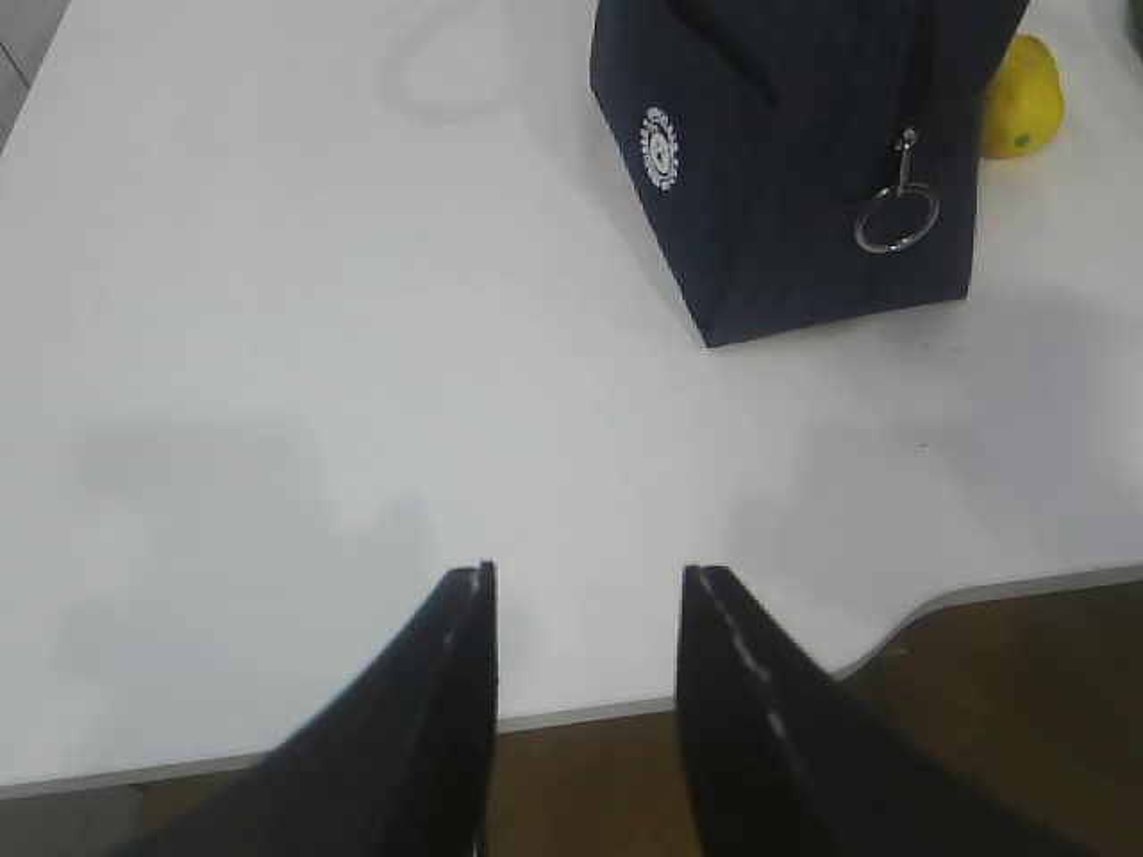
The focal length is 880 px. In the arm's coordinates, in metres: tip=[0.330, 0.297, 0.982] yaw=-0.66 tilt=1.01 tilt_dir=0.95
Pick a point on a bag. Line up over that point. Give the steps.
Bag: pixel (799, 134)
Spot straight below the gripper: below the image
Gap right in the image ≈ 0.067 m
Gap up in the image ≈ 0.200 m
Image right, in the arm's axes = (cos(yaw), sin(yaw)) = (cos(-0.66), sin(-0.66)) = (0.790, -0.613)
Image up, in the arm's axes = (-sin(yaw), cos(yaw)) = (0.613, 0.790)
Move = gap right × image right + gap up × image up = 0.067 × (0.790, -0.613) + 0.200 × (0.613, 0.790) = (0.176, 0.117) m
Goal = tip + move = (0.330, 0.297) + (0.176, 0.117) = (0.506, 0.414) m
Distance to move = √(0.176² + 0.117²) = 0.211 m
Lined up before moving (within 0.02 m)? 0.211 ≥ 0.02, so no
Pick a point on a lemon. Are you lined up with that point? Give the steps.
Lemon: pixel (1026, 93)
Spot straight below the gripper: below the image
Gap right in the image ≈ 0.198 m
Gap up in the image ≈ 0.317 m
Image right, in the arm's axes = (cos(yaw), sin(yaw)) = (cos(-0.66), sin(-0.66)) = (0.790, -0.613)
Image up, in the arm's axes = (-sin(yaw), cos(yaw)) = (0.613, 0.790)
Move = gap right × image right + gap up × image up = 0.198 × (0.790, -0.613) + 0.317 × (0.613, 0.790) = (0.351, 0.129) m
Goal = tip + move = (0.330, 0.297) + (0.351, 0.129) = (0.681, 0.426) m
Distance to move = √(0.351² + 0.129²) = 0.374 m
Lined up (within 0.02 m)? 0.374 ≥ 0.02, so no
